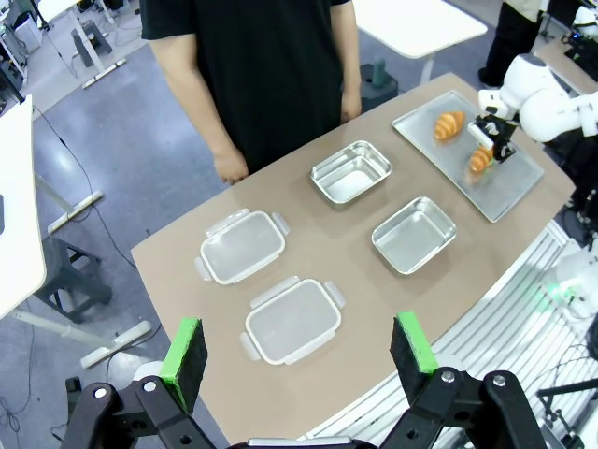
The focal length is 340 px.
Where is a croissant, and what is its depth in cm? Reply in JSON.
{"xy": [449, 123], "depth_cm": 87.7}
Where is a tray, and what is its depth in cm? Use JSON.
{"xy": [505, 182], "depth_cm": 83.1}
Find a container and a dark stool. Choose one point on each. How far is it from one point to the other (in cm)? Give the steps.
Container: pixel (246, 242), depth: about 79.1 cm
Dark stool: pixel (63, 276), depth: about 137.0 cm
Difference in the image plane: about 104.9 cm
Depth difference = 137.0 - 79.1 = 57.9 cm
Distance = sqrt(difference in the image plane^2 + depth difference^2) = sqrt(104.9^2 + 57.9^2) = 119.8 cm
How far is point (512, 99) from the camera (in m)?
0.64
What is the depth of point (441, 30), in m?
1.19
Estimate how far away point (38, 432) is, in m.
1.36
